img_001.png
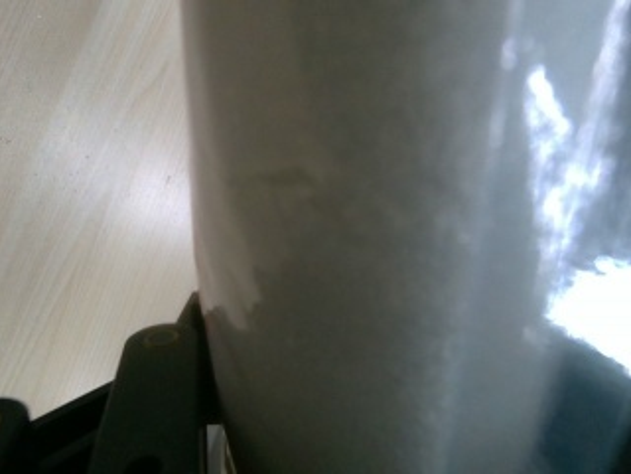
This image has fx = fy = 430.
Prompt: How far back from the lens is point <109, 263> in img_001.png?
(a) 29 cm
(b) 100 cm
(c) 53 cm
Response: (a)

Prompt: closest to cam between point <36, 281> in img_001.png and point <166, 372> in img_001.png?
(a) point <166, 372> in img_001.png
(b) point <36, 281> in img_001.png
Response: (a)

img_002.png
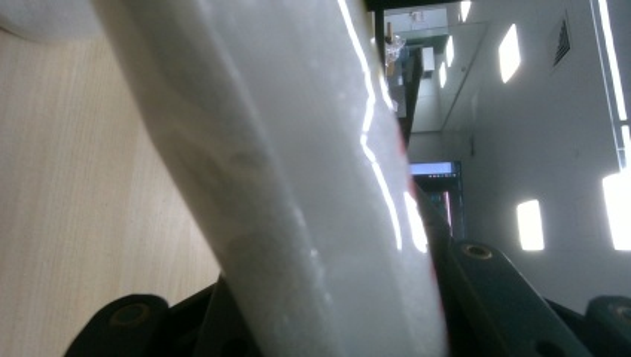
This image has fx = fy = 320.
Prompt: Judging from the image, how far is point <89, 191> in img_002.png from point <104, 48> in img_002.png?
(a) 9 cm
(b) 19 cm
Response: (a)

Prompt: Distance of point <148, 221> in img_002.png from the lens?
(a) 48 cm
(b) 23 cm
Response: (b)

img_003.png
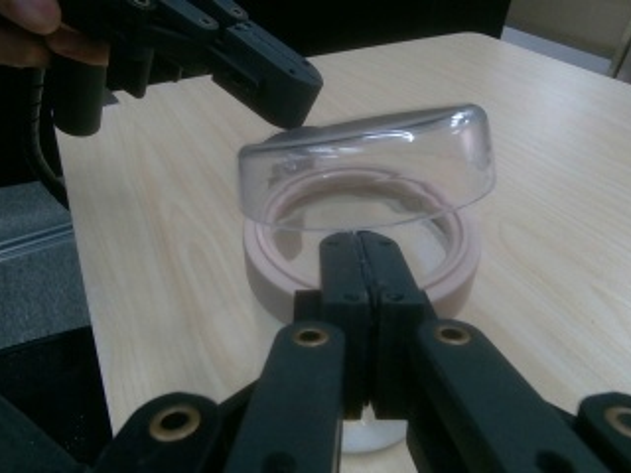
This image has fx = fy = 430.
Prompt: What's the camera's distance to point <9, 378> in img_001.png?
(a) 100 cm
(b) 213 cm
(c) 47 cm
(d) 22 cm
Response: (d)

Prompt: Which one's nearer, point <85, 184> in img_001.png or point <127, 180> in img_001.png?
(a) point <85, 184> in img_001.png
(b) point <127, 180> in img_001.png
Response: (a)

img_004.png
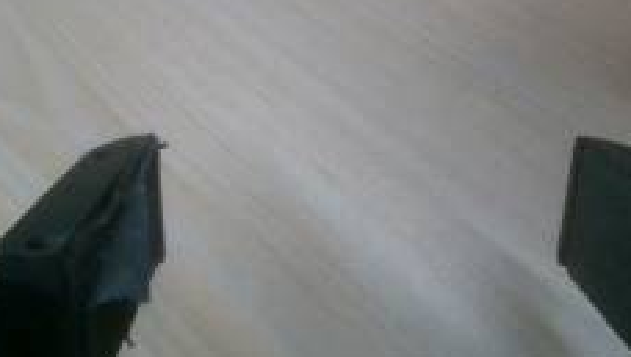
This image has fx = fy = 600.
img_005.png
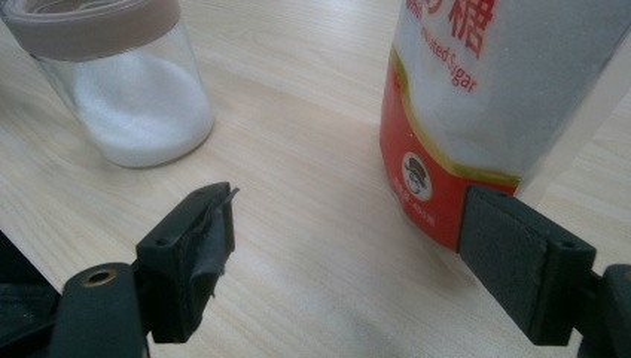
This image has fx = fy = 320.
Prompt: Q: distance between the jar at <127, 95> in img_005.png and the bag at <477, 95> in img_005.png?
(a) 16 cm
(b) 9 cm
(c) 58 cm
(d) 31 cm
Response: (a)

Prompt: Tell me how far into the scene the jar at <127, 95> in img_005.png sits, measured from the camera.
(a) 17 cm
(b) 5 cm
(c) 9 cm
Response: (a)

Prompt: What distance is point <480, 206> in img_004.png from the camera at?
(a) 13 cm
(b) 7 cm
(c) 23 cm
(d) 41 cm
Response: (a)

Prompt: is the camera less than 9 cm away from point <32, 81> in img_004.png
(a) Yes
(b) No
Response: (b)

